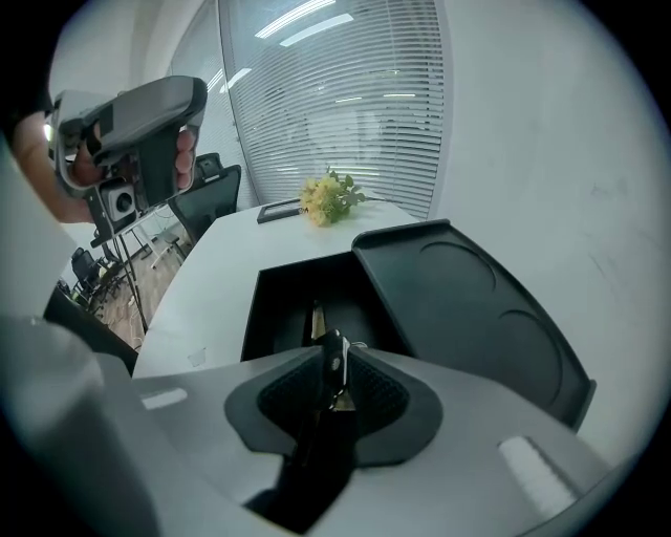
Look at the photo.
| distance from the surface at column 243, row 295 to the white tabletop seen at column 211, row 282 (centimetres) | 9.7 |
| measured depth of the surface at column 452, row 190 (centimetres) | 48.4 |
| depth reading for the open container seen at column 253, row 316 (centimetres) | 13.9 |
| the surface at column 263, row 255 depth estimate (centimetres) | 30.7 |
